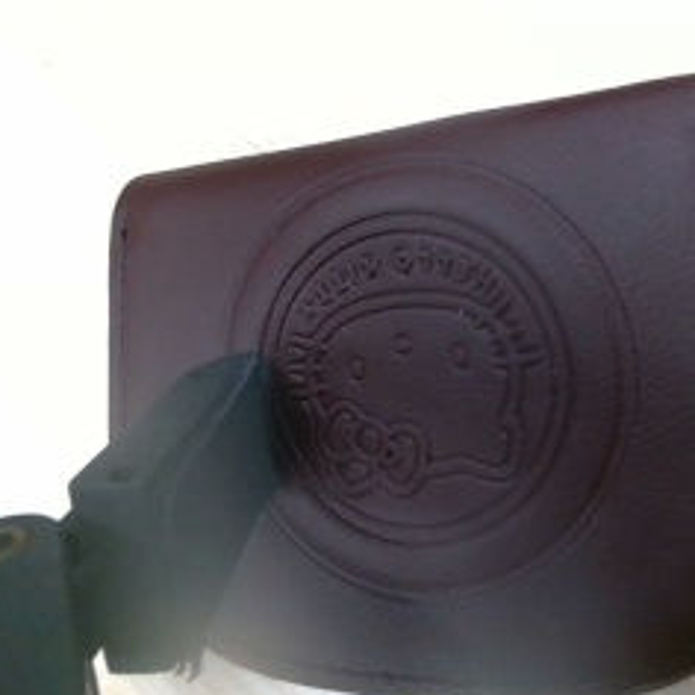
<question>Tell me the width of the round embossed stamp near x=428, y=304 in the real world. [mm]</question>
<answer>approx. 53 millimetres</answer>
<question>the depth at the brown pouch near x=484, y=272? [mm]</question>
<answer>approx. 90 millimetres</answer>
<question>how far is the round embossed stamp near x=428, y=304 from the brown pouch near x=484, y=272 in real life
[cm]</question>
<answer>approx. 0.9 centimetres</answer>
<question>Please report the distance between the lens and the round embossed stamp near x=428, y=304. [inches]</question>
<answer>approx. 3.7 inches</answer>
